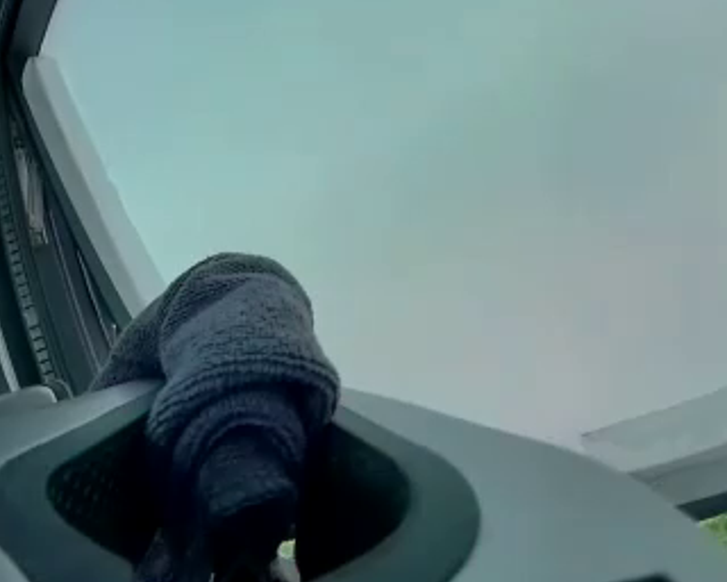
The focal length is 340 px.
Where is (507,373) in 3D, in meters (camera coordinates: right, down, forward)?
(0.108, 0.062, 0.268)

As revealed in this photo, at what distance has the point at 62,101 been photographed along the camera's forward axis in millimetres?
311

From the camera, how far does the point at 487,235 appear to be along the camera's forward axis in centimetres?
23.0

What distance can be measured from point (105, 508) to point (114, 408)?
2.6 cm

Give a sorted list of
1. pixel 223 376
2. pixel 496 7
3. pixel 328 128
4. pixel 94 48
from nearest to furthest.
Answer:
pixel 223 376
pixel 496 7
pixel 328 128
pixel 94 48

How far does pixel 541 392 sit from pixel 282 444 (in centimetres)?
23.9

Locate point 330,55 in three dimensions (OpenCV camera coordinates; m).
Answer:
(-0.013, -0.160, 0.205)

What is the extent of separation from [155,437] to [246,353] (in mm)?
34

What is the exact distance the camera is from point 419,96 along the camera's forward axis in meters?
0.203

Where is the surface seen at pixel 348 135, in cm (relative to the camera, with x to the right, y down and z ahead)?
(-0.6, -10.8, 22.9)

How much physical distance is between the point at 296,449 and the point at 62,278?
47.0 cm

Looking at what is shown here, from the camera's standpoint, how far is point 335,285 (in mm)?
291

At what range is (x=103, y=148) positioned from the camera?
0.327 metres

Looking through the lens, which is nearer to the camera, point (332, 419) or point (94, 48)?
point (332, 419)

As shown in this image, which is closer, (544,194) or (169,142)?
(544,194)

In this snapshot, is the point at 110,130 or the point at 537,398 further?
the point at 110,130

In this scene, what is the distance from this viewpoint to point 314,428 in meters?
0.090

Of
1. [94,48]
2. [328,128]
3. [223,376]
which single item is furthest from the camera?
[94,48]

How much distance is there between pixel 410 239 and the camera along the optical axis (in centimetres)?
25.0

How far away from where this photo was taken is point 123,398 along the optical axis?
0.253 feet

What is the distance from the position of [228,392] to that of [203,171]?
0.277m

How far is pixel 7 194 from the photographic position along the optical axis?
27.5 cm

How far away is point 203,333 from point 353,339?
0.749 ft
